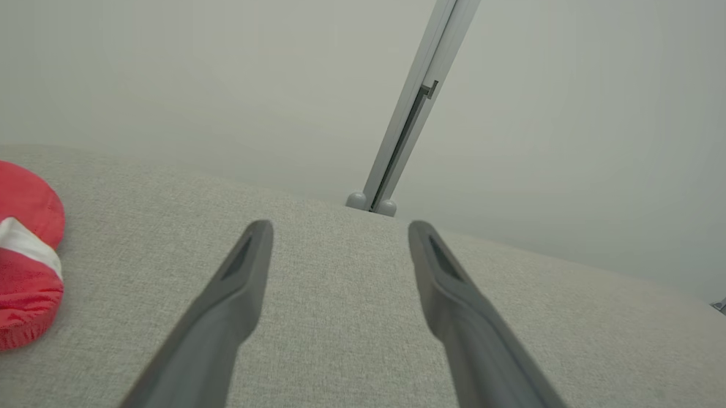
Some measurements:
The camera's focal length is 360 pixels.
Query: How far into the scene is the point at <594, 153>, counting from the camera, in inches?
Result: 30.0
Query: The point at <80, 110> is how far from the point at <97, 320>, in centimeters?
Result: 62.7
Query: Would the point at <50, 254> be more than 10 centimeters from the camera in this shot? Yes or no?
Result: Yes.
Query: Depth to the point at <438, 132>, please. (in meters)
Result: 0.725
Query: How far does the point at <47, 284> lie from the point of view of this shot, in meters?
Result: 0.194
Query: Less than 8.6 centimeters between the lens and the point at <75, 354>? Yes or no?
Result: No.
